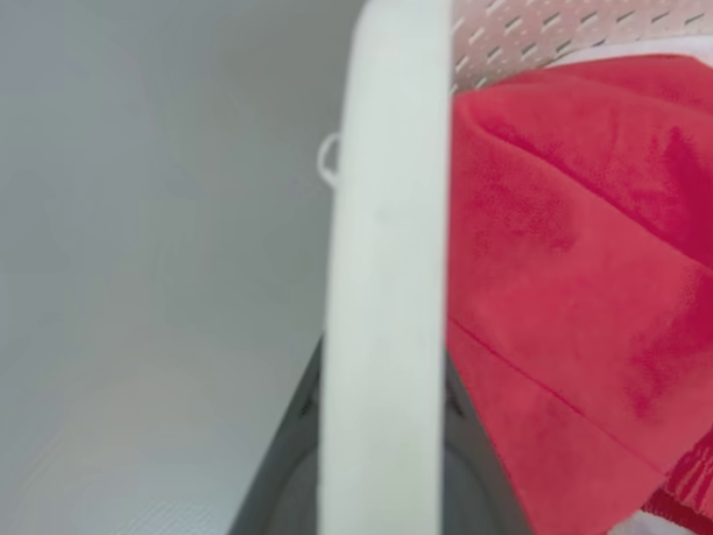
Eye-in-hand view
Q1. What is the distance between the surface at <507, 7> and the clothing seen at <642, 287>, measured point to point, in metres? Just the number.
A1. 0.083

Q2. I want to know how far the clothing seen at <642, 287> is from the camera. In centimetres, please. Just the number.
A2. 12.9

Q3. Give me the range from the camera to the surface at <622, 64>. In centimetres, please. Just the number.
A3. 16.3

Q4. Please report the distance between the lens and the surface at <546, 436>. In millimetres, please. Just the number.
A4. 120

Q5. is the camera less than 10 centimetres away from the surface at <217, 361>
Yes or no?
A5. no

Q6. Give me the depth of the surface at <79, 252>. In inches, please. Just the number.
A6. 7.3

